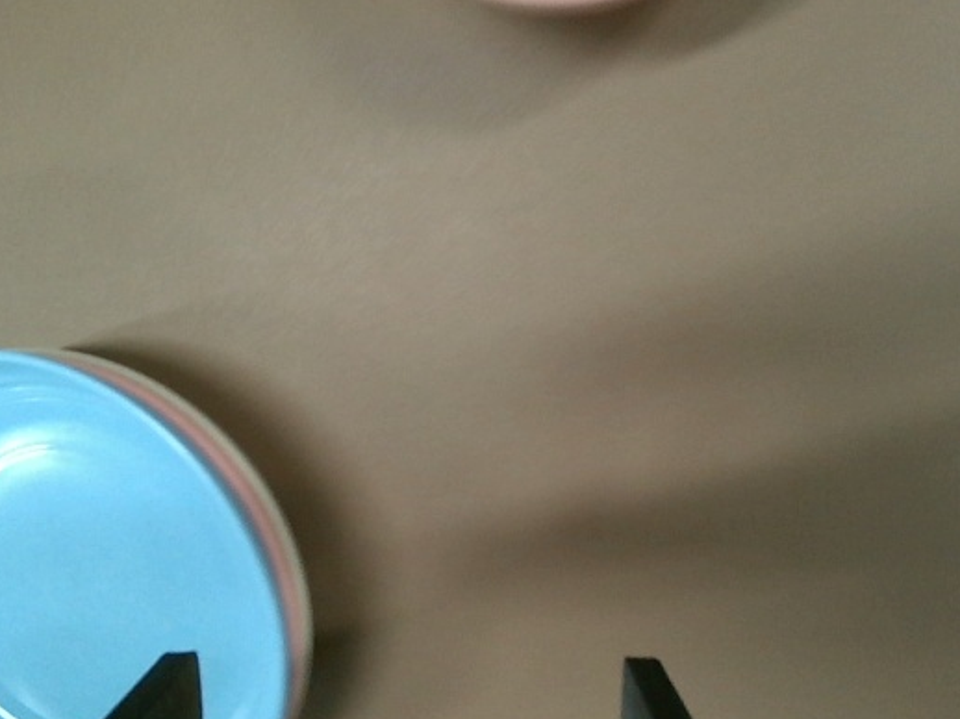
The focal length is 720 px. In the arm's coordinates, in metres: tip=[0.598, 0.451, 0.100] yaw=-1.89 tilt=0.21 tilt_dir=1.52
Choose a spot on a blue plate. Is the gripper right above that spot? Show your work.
Blue plate: pixel (54, 580)
Spot straight below the gripper: (490, 529)
Offset right in the picture ≈ -0.173 m
Offset up in the picture ≈ -0.025 m
Picture right, in the arm's axes = (cos(yaw), sin(yaw)) = (cos(-1.89), sin(-1.89)) = (-0.314, -0.949)
Picture up, in the arm's axes = (-sin(yaw), cos(yaw)) = (0.949, -0.314)
Move = offset right · picture right + offset up · picture up = -0.173 · (-0.314, -0.949) + (-0.025) · (0.949, -0.314) = (0.031, 0.172) m
New position = tip + move = (0.598, 0.451) + (0.031, 0.172) = (0.629, 0.623) m
Distance to move = √(0.031² + 0.172²) = 0.175 m
Lined up (within 0.02 m)? 0.175 ≥ 0.02, so no
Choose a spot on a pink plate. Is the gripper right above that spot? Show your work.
Pink plate: pixel (293, 606)
Spot straight below the gripper: (490, 529)
Offset right in the picture ≈ -0.064 m
Offset up in the picture ≈ -0.021 m
Picture right, in the arm's axes = (cos(yaw), sin(yaw)) = (cos(-1.89), sin(-1.89)) = (-0.314, -0.949)
Picture up, in the arm's axes = (-sin(yaw), cos(yaw)) = (0.949, -0.314)
Move = offset right · picture right + offset up · picture up = -0.064 · (-0.314, -0.949) + (-0.021) · (0.949, -0.314) = (0.000, 0.067) m
New position = tip + move = (0.598, 0.451) + (0.000, 0.067) = (0.598, 0.518) m
Distance to move = √(0.000² + 0.067²) = 0.067 m
Lined up (within 0.02 m)? 0.067 ≥ 0.02, so no
